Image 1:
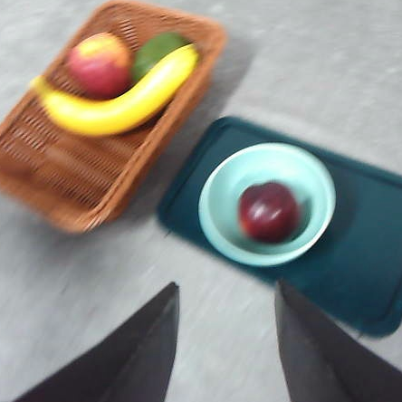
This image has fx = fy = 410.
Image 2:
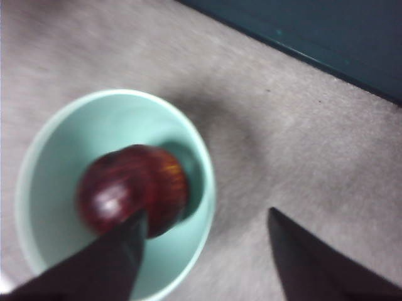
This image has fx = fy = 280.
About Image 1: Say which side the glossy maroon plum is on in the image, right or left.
right
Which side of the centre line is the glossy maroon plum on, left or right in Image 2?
left
